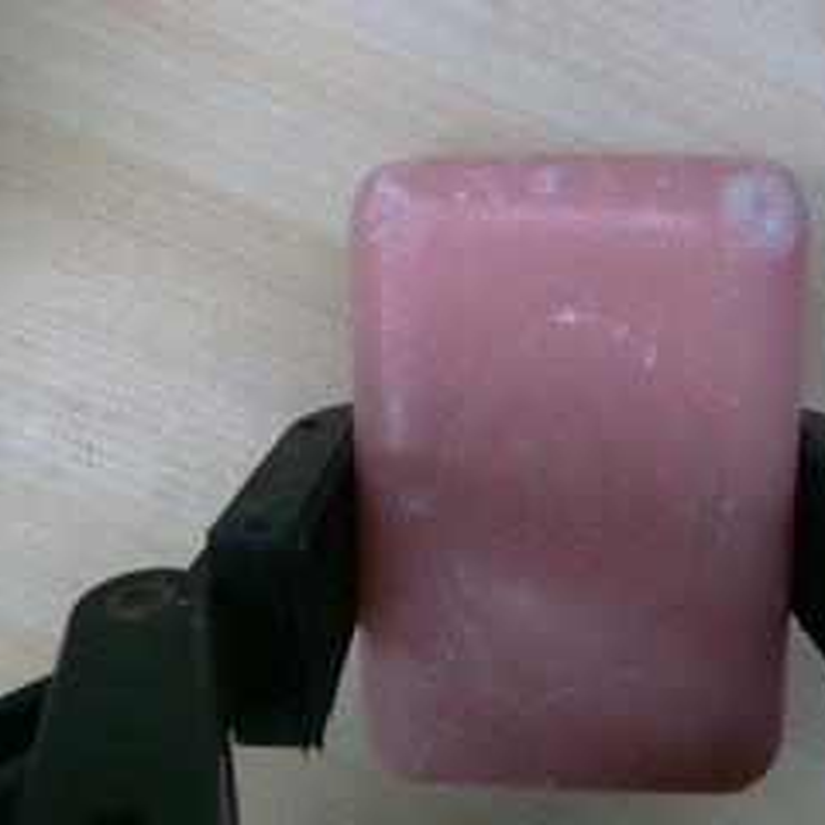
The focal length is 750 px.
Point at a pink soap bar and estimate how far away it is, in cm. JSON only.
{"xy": [579, 283], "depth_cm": 7.8}
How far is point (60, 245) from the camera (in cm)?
12.0
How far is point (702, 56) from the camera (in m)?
0.109
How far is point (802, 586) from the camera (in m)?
0.087
